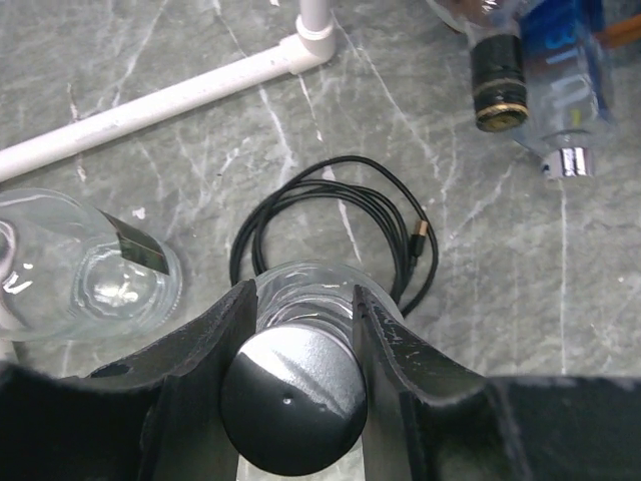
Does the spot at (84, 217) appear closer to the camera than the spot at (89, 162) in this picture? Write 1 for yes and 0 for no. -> 1
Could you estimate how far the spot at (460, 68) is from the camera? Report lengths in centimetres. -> 41.5 cm
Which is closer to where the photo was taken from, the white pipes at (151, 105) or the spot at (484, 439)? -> the spot at (484, 439)
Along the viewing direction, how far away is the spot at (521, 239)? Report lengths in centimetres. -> 37.9 cm
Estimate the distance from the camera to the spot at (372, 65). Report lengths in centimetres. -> 41.9 cm
